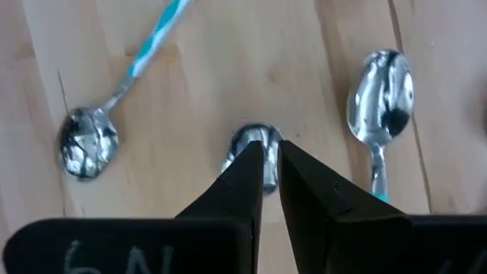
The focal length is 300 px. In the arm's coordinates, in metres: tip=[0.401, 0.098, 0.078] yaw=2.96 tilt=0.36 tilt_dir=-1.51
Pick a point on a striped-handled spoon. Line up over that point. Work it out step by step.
Striped-handled spoon: at (158, 35)
Going straight down, the gripper lands at: (277, 134)
Gap right in the image ≈ -0.071 m
Gap up in the image ≈ 0.059 m
Image right, in the arm's axes = (cos(yaw), sin(yaw)) = (cos(2.96), sin(2.96)) = (-0.984, 0.181)
Image up, in the arm's axes = (-sin(yaw), cos(yaw)) = (-0.181, -0.984)
Move = gap right × image right + gap up × image up = -0.071 × (-0.984, 0.181) + 0.059 × (-0.181, -0.984) = (0.059, -0.071) m
New position = tip + move = (0.401, 0.098) + (0.059, -0.071) = (0.460, 0.027) m
Length of the move = √(0.059² + (-0.071)²) = 0.092 m
Already lined up (within 0.02 m)? 0.092 ≥ 0.02, so no
